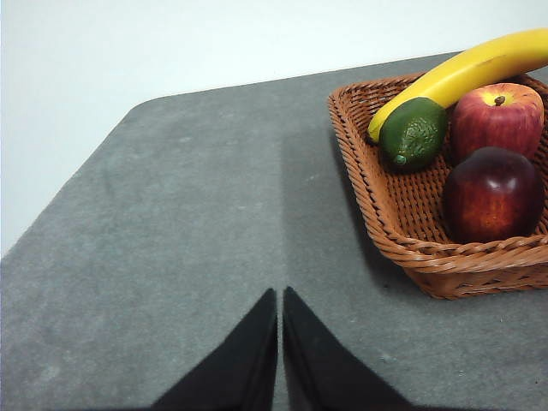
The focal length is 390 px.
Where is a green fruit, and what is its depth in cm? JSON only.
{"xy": [413, 130], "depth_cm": 33.5}
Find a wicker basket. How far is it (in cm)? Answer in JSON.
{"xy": [400, 207], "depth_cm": 32.5}
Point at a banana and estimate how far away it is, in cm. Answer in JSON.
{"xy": [507, 56], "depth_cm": 36.2}
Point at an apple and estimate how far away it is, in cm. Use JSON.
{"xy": [501, 115], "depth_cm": 30.0}
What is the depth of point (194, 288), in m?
0.295
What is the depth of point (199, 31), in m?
0.658
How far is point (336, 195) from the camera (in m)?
0.371
